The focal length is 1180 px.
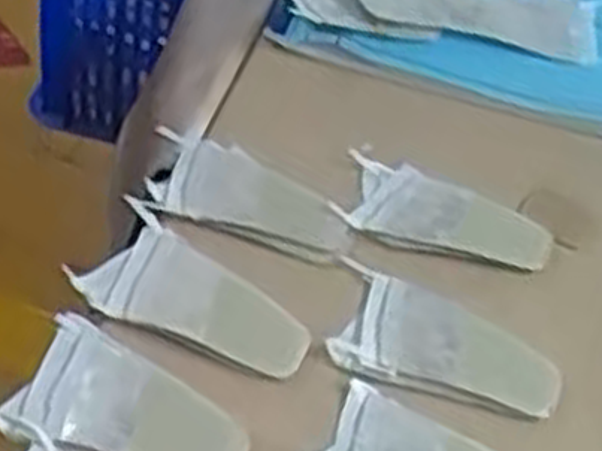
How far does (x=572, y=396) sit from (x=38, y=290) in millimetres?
979

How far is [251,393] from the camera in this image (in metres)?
0.499

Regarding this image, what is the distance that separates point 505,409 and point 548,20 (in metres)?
0.282

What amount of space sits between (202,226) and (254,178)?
0.136 feet

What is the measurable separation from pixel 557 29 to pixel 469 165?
133mm

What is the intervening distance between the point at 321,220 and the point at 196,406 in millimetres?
133

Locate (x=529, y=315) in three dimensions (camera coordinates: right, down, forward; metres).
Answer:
(0.105, 0.042, 0.555)

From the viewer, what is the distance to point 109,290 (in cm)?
52.9

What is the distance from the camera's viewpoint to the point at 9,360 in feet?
4.317

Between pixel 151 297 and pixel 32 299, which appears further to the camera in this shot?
pixel 32 299

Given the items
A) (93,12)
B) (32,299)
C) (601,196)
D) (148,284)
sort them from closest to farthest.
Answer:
1. (148,284)
2. (601,196)
3. (93,12)
4. (32,299)

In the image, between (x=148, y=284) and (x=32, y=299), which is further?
(x=32, y=299)

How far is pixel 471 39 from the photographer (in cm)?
67.5

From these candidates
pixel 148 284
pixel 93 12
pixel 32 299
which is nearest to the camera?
pixel 148 284

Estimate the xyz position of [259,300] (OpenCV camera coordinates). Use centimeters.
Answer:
(-1.9, 3.4, 53.6)

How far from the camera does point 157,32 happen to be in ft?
3.027

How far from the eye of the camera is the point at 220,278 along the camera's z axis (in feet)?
1.772

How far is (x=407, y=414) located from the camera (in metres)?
0.503

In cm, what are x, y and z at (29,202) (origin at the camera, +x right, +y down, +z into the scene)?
(-34.7, -2.9, 149.3)

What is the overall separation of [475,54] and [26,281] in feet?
2.851

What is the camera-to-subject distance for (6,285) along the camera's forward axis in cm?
141.3

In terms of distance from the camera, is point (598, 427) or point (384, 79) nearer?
point (598, 427)

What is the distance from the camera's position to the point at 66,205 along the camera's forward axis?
149.1cm
